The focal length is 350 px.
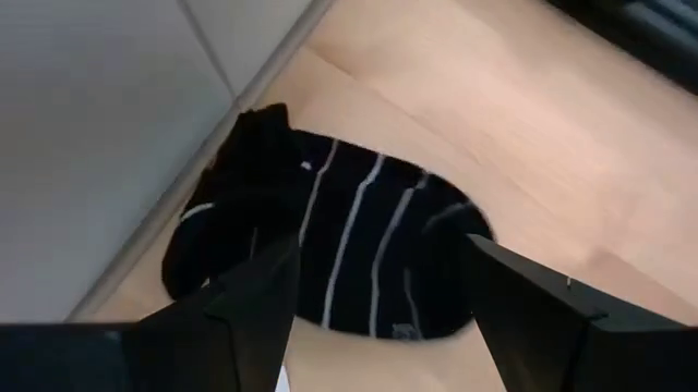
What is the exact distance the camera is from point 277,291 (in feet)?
0.269

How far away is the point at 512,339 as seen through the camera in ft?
0.261

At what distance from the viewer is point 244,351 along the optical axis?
2.51 inches

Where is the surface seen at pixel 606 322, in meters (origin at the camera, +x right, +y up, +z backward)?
(0.043, -0.021, -0.058)

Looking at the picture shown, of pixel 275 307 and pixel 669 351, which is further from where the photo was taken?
pixel 275 307

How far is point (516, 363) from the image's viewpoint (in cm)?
7.8

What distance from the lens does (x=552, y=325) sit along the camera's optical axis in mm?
66

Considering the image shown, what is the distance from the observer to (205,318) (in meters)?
0.057

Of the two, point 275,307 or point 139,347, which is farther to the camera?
point 275,307

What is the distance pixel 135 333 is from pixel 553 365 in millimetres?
70

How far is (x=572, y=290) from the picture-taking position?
2.76 inches

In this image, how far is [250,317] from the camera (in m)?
0.066

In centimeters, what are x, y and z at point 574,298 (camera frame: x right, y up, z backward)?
(4.3, -1.9, -6.6)

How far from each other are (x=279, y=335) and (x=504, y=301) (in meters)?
0.054

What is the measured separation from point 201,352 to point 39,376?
18 mm

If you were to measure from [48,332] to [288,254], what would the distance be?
0.059 m

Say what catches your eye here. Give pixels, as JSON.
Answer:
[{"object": "black white-striped sock", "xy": [349, 256]}]
